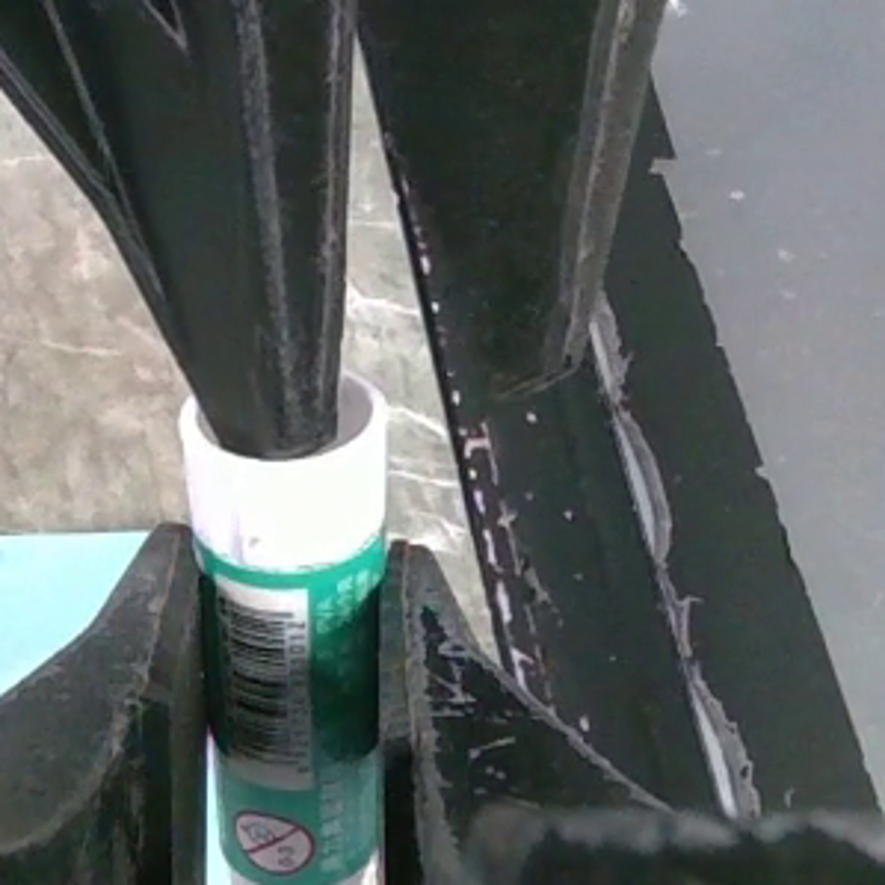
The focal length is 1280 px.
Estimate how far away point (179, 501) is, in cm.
46.8
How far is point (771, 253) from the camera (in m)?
0.543
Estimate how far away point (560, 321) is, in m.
0.122
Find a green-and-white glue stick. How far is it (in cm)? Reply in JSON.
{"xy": [288, 513], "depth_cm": 11.6}
